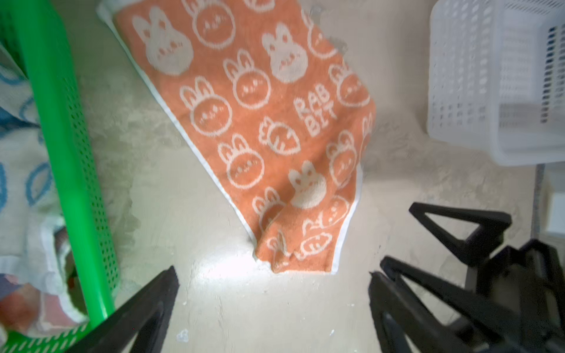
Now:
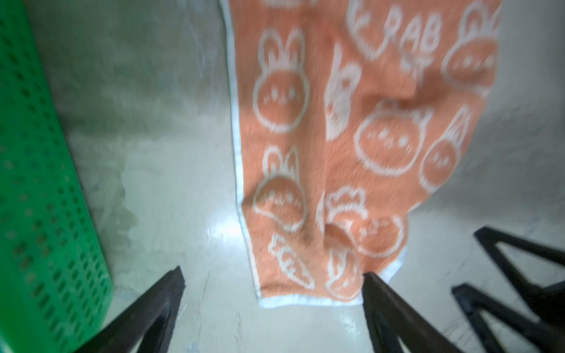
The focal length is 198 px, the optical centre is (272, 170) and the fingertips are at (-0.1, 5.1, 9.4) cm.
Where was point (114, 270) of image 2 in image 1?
[121, 265]
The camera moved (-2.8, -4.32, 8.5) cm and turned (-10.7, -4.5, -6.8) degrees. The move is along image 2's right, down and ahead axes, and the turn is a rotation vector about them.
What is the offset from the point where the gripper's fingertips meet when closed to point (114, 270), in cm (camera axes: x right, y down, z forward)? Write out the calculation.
In image 1: (121, 265)
Lens distortion: small
With the camera's turn undone = (121, 265) rotated by (10.7, 4.5, 6.8) degrees = (145, 204)
Disparity in y = 204 − 270 = -66 px
Pixels from centre = 204 − 170 = 34 px
Depth = (focal length × move down − pixels from centre × move ahead) ÷ disparity = (198 × (-4.32) − 34 × 8.5) ÷ (-66) = (-855.36 − 289) ÷ (-66) = -1144.36 ÷ (-66) = 17.3 cm
Right of the camera ≈ -13.8 cm
Down from the camera ≈ 8.2 cm
From the fingertips = (right, down, depth) − fingertips = (-13.8, 8.2, 17.3) − (-0.1, 5.1, 9.4) = (-13.7, 3.1, 7.9) cm
If I closed now, would that point be between the fingertips? no
